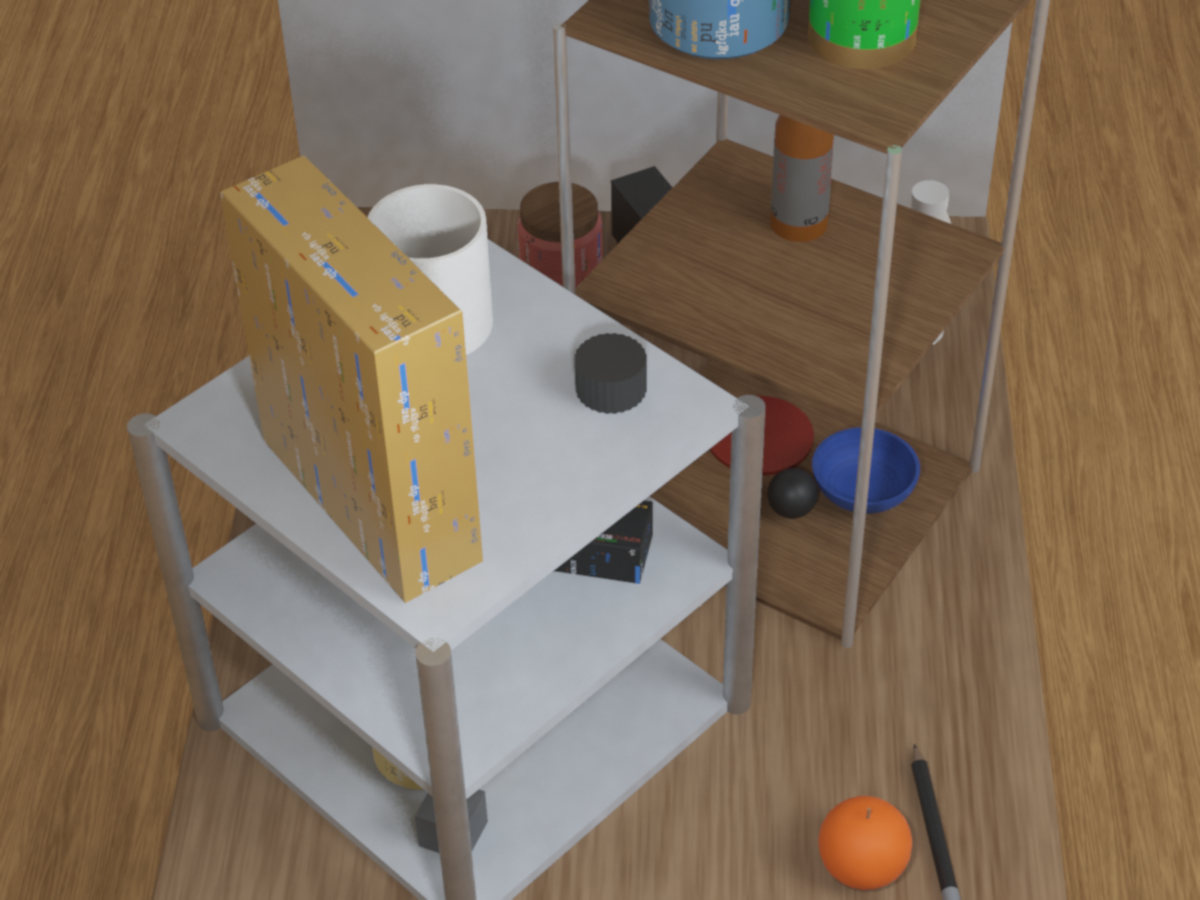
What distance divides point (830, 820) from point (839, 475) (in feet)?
1.190

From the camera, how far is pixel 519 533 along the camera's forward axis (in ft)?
4.485

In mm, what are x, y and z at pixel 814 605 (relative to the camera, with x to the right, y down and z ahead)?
(164, 119, 1719)

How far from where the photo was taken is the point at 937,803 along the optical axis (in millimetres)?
1597

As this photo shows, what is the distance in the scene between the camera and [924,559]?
1.757 meters

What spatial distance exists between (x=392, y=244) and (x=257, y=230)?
0.254 feet

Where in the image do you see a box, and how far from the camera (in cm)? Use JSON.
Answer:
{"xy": [357, 375], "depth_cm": 122.1}

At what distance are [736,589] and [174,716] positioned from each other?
1.221 metres

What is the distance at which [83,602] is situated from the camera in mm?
2727

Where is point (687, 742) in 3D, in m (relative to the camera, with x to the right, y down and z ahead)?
(0.063, 0.212, 1.632)

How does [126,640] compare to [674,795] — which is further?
[126,640]

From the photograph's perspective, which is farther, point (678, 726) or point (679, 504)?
point (679, 504)

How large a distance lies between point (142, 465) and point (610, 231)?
0.693 m

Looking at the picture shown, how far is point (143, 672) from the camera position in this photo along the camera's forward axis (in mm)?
2650

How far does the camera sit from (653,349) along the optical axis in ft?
4.850

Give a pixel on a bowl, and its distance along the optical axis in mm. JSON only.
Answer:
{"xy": [886, 469], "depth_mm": 1808}

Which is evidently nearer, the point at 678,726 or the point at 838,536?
the point at 678,726

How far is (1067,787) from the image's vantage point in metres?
2.513

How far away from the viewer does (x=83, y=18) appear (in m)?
3.576
